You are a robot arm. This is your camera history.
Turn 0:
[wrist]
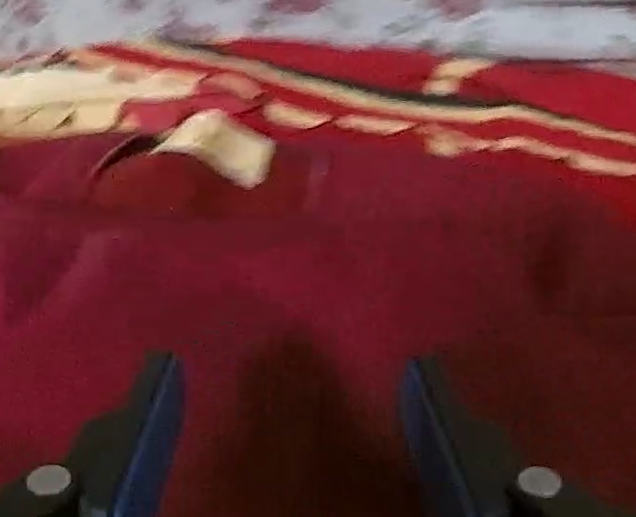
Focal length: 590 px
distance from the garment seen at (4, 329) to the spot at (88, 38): 22.7cm
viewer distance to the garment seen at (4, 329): 15.4cm
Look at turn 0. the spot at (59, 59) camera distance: 32.1cm
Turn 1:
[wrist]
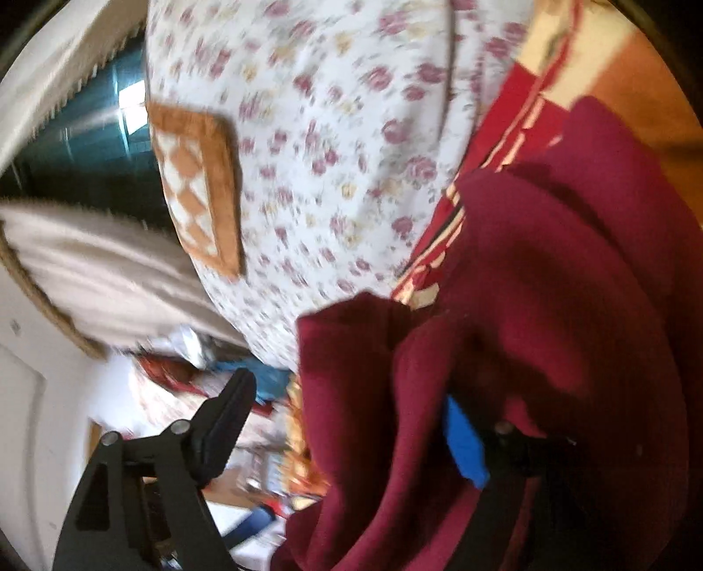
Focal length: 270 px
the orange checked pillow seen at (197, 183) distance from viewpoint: 39.6cm
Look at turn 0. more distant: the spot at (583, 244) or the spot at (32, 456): the spot at (583, 244)
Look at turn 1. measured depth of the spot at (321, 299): 48.8cm
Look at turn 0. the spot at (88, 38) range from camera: 31.6cm
